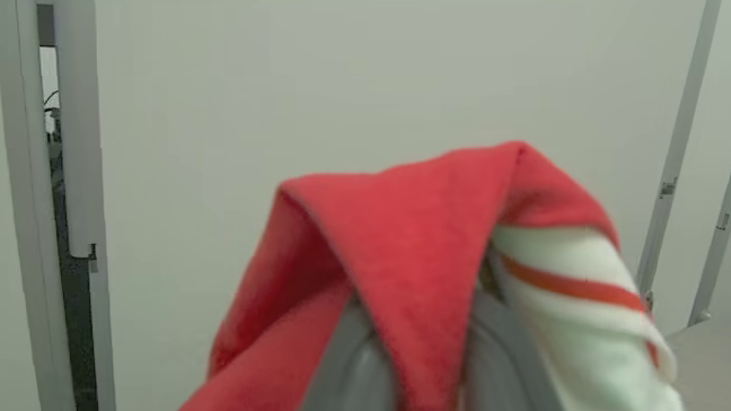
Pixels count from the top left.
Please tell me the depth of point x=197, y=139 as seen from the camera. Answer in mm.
604 mm.
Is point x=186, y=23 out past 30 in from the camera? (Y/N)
N.
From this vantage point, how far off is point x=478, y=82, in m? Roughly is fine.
0.72 m.
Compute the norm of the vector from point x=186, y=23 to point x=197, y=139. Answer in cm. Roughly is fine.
12 cm.
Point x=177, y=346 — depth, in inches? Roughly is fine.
27 in.
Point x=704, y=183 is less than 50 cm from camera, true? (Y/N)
N.
